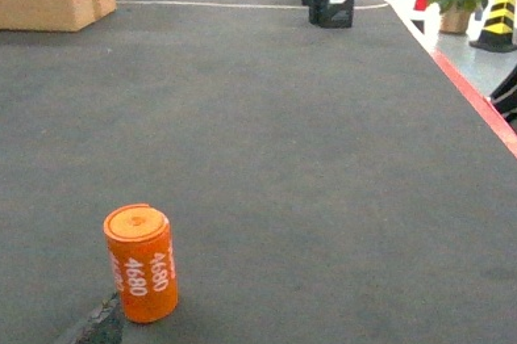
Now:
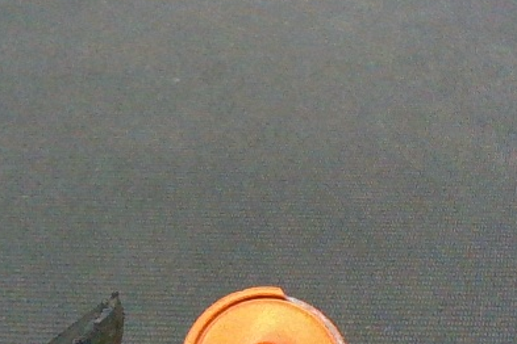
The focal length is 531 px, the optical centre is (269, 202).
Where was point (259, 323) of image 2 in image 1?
[137, 211]
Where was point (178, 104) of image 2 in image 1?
[131, 183]
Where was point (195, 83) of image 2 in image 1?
[142, 174]
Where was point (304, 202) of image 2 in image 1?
[188, 222]
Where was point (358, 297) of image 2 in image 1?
[205, 256]
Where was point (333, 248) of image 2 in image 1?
[198, 239]
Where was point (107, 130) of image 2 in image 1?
[90, 192]
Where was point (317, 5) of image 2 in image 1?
[221, 142]
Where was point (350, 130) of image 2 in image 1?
[221, 195]
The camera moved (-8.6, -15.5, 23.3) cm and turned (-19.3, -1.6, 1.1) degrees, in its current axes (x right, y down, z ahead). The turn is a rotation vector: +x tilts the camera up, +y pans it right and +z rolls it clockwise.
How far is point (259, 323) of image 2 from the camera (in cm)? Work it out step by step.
Same point in image 1: (137, 211)
Lens distortion: small
Corrected for the turn = (137, 211) rotated by (19.3, 1.6, -1.1) degrees = (145, 29)
Disparity in y = 29 - 323 = -294 px
Pixels from centre = 29 - 202 = -173 px
Depth = (focal length × move down - pixels from centre × move ahead) / disparity = (531 × (-15.5) - (-173) × 23.3) / (-294) = (-8230.5 - (-4030.9)) / (-294) = -4199.6 / (-294) = 14.3 cm
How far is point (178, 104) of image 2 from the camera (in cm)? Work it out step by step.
Same point in image 1: (131, 183)
Lens distortion: small
Corrected for the turn = (131, 183) rotated by (19.3, 1.6, -1.1) degrees = (135, -2)
Disparity in y = -2 - 104 = -106 px
Pixels from centre = -2 - 202 = -204 px
Depth = (focal length × move down - pixels from centre × move ahead) / disparity = (531 × (-15.5) - (-204) × 23.3) / (-106) = (-8230.5 - (-4753.2)) / (-106) = -3477.3 / (-106) = 32.8 cm
